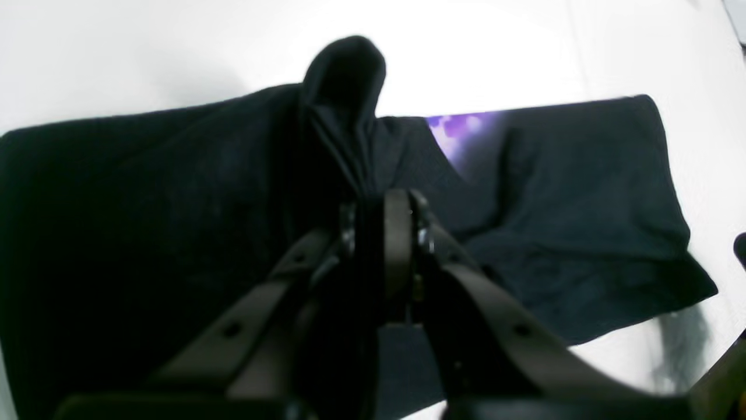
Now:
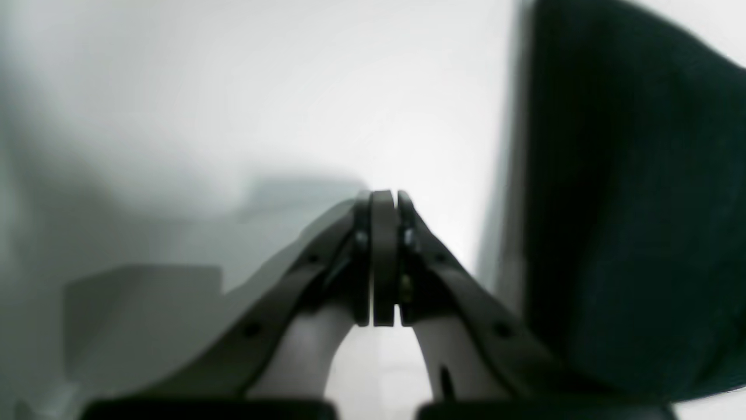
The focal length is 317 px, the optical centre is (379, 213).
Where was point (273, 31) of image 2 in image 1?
out of view
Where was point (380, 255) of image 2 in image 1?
moved
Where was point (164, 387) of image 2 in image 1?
on the gripper
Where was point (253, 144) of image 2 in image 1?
out of view
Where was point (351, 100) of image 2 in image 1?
out of view
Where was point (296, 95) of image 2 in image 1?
out of view
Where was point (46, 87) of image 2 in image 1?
out of view
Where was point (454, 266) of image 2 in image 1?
on the gripper
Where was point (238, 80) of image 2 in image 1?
out of view
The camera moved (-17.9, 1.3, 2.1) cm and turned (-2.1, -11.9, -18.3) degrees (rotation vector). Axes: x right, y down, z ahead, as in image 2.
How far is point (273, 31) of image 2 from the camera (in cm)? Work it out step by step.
Match in image 1: out of view, so can't triangulate
Depth by eye ≈ 12.5 cm
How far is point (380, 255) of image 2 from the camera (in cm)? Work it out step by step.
Match in image 1: it moved, so can't triangulate
Depth by eye ≈ 9.5 cm
